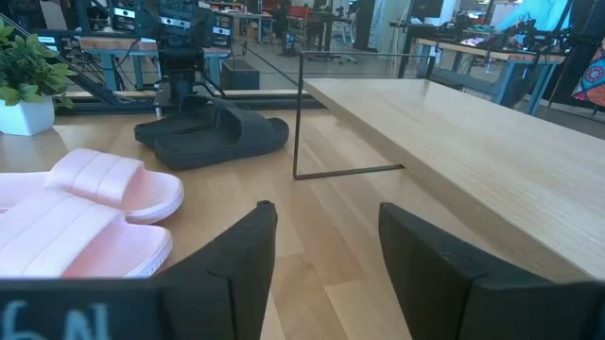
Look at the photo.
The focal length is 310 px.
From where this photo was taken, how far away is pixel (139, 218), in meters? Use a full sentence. The camera sees pixel (139, 218) at a depth of 0.317 m.
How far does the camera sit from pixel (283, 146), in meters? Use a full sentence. Looking through the camera, pixel (283, 146) is about 0.548 m away.
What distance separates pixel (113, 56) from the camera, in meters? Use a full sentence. From the viewpoint of this photo, pixel (113, 56) is 1.795 m away.
